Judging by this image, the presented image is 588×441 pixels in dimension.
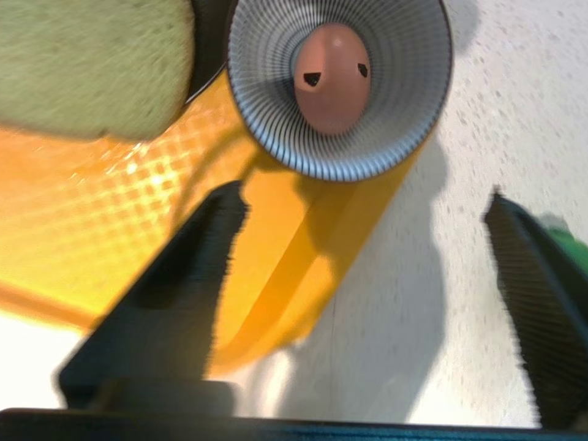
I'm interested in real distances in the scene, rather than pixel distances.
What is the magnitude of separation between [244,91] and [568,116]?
24.9cm

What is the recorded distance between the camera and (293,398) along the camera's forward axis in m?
0.330

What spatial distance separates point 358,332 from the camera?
31.8 cm

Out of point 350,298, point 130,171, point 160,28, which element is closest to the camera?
point 160,28

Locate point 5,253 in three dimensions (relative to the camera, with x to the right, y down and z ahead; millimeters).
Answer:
(-176, 21, 256)

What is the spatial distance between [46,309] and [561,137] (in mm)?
385

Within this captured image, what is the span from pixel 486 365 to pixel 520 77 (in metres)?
0.255

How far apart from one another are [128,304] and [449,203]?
26.2 centimetres

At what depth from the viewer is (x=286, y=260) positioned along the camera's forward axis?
281 mm

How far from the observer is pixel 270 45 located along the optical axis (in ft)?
0.686

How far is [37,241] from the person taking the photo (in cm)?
25.7

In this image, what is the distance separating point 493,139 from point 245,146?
180mm

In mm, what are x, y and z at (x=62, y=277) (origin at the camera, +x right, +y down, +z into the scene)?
(-149, 37, 266)

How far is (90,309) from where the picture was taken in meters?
0.276

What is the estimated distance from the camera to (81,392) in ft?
0.213

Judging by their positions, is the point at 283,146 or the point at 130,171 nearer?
the point at 283,146

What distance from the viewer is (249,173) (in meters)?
0.262

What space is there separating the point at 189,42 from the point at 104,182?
4.01 inches

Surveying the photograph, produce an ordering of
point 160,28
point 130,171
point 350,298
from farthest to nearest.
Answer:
point 350,298
point 130,171
point 160,28

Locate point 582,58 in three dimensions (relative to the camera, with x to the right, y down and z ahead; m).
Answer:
(0.210, -0.118, 0.268)

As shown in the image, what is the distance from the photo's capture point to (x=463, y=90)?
263 mm

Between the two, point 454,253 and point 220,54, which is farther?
point 454,253

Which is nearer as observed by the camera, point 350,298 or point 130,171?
point 130,171
